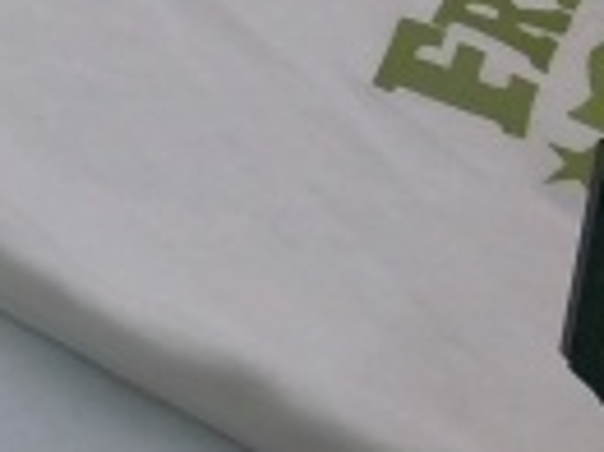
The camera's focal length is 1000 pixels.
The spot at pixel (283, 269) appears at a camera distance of 15.8 centimetres.
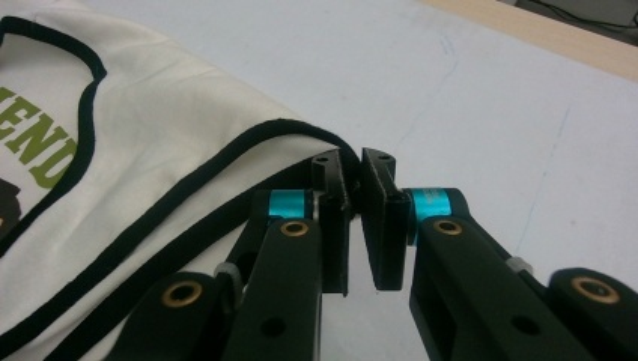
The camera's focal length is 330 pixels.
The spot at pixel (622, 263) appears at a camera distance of 14.4 centimetres.
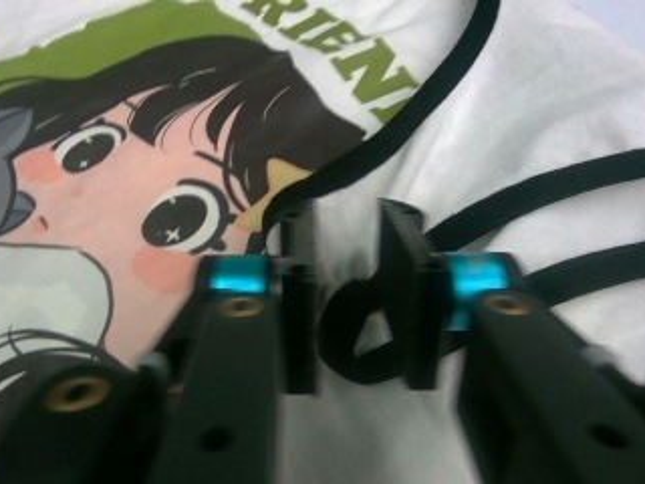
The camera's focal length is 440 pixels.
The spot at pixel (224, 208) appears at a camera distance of 12.7 centimetres.
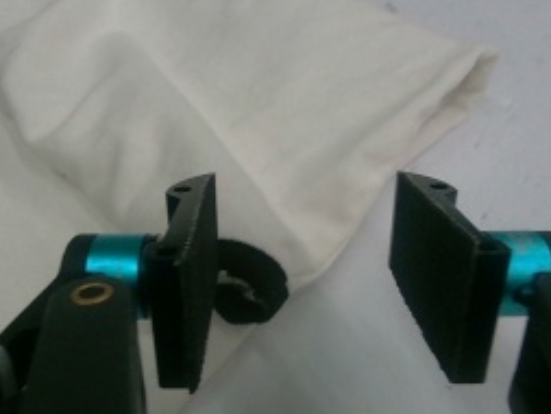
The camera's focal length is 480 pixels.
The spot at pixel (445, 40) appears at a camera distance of 20.6 centimetres.
